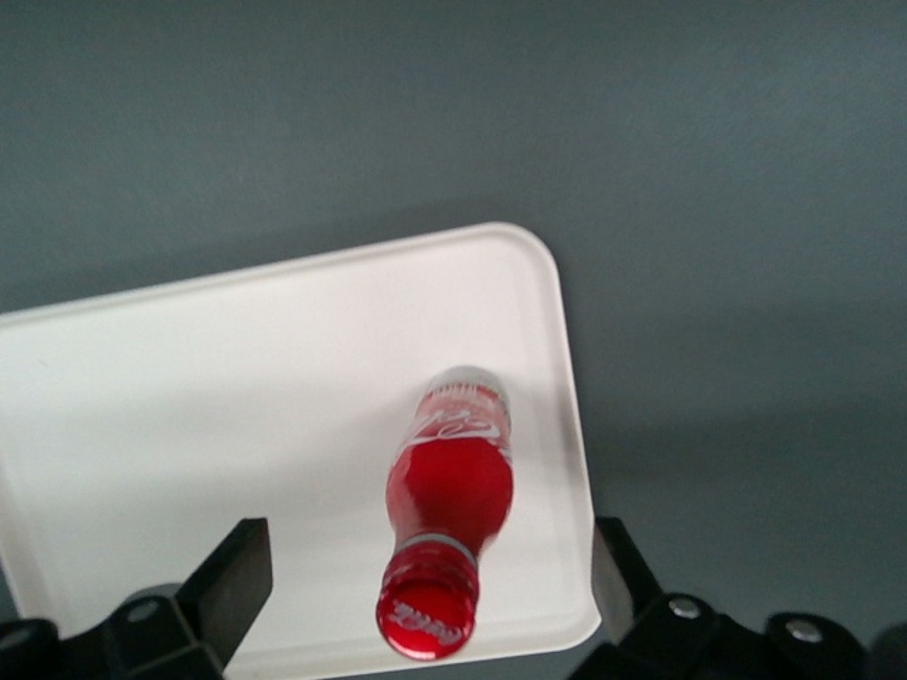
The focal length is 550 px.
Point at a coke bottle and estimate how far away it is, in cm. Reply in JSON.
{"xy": [451, 475], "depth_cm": 19.2}
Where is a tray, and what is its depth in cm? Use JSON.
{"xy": [172, 411], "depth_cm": 31.5}
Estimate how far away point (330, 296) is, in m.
0.301
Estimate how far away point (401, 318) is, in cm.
30.2
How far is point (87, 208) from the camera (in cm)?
29.8
